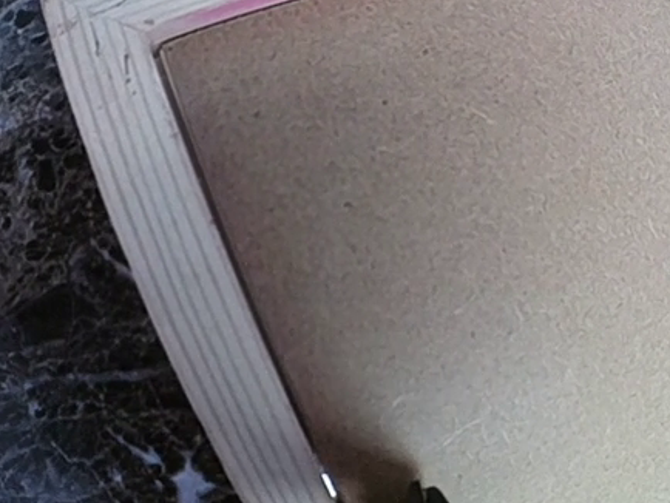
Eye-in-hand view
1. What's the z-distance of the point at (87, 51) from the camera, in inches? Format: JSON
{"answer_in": 3.0}
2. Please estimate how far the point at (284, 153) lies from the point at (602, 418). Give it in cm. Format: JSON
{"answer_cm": 9.3}
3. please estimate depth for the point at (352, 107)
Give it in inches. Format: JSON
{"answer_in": 3.6}
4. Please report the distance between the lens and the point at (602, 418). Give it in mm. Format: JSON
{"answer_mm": 109}
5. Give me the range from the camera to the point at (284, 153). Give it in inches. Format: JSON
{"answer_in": 3.6}
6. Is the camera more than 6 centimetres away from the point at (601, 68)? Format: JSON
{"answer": true}
